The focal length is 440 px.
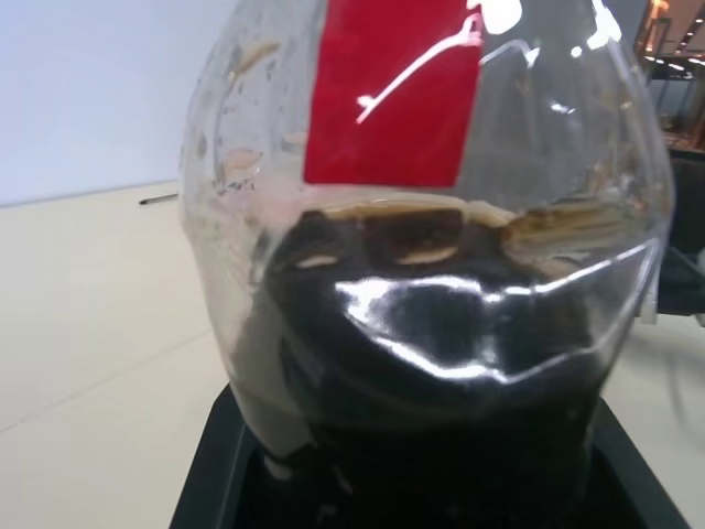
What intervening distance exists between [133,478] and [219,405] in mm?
182

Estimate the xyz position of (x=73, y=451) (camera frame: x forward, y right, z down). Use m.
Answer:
(0.224, -0.146, 0.097)

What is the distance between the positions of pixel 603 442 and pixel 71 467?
24.6 centimetres

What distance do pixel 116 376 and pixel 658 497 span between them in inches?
11.60

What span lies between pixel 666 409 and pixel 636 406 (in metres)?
0.022

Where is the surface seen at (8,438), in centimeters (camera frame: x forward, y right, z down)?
(22.8, -18.3, 9.1)

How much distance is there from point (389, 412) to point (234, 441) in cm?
2.4

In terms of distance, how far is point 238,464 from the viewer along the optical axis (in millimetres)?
63

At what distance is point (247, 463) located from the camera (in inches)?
2.47

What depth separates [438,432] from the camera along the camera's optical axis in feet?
0.197

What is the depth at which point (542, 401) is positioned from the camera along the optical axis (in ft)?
0.209

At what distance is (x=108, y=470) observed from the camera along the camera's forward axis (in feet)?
0.712

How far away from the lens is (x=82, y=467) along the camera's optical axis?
216 millimetres

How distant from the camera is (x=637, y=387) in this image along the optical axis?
1.013ft

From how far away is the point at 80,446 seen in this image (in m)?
0.227

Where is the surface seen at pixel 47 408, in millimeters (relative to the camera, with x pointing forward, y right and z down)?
(248, -176, 82)

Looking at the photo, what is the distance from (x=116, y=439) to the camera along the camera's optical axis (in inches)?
9.21
